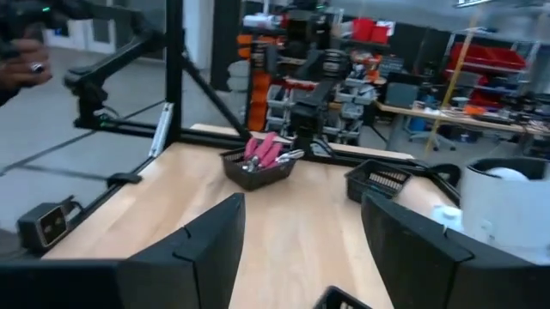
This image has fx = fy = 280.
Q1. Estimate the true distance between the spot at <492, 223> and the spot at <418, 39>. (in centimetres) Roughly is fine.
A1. 375

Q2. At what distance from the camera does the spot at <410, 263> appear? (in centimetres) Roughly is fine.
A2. 7

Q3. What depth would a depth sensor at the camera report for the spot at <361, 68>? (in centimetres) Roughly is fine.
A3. 203

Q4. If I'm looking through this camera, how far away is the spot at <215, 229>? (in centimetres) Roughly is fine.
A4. 7

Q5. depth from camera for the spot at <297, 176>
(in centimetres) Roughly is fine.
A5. 66

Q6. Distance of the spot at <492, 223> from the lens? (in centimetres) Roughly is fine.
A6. 36

